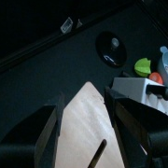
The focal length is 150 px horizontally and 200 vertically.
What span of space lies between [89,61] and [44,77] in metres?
0.13

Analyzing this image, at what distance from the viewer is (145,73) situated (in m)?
0.43

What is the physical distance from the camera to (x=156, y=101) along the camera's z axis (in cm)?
27.4

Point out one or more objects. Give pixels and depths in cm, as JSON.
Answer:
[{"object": "wooden box", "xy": [88, 145], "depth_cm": 21.2}]

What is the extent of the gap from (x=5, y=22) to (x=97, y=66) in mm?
239

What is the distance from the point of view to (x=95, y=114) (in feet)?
0.77

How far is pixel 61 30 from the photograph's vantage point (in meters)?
0.39

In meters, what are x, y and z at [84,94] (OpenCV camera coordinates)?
(0.001, 0.013, 0.240)

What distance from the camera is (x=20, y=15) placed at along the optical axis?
0.28m

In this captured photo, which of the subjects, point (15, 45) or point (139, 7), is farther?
point (139, 7)

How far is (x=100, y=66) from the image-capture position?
412 mm

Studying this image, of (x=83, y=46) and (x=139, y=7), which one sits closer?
(x=83, y=46)

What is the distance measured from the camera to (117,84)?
1.194ft

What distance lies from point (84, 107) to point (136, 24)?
0.43 m

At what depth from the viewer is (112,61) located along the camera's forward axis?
1.387ft

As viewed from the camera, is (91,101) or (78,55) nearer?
(91,101)

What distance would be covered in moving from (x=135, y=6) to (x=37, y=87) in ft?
1.62

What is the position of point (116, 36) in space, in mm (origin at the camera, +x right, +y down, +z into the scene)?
(105, -116, 473)
